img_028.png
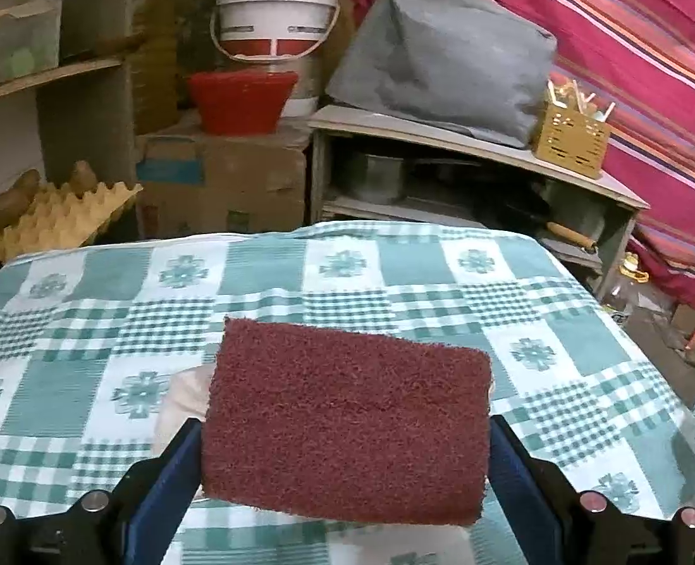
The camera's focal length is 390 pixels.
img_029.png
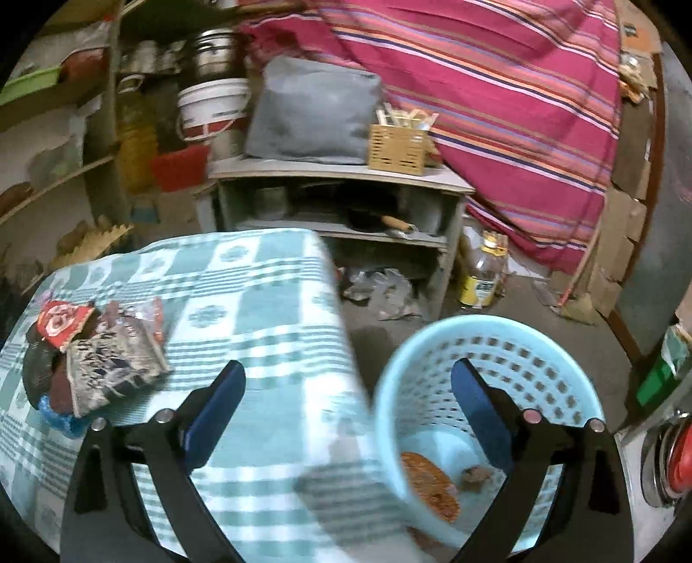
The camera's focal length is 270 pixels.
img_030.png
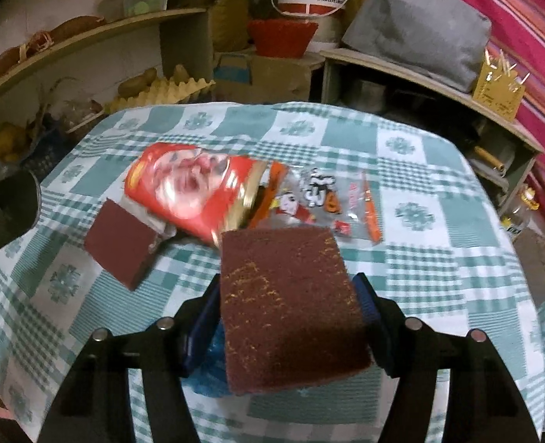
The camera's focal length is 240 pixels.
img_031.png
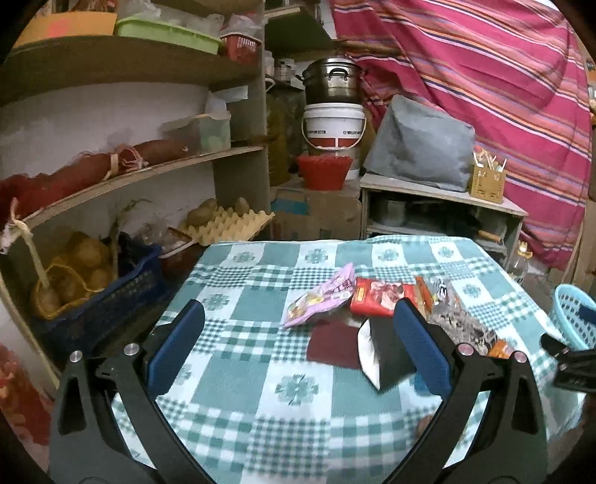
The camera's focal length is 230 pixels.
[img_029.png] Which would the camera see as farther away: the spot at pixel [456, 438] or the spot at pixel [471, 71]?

The spot at pixel [471, 71] is deeper.

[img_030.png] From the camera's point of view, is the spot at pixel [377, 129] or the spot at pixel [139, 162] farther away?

The spot at pixel [377, 129] is further away.

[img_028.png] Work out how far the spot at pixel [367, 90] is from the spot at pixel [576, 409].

It comes to 846 millimetres.

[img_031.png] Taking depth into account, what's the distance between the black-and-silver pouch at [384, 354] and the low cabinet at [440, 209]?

Somewhere around 1062 millimetres.

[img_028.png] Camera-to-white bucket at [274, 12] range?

739 millimetres or so.

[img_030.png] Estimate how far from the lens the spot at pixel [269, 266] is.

About 113 millimetres from the camera.

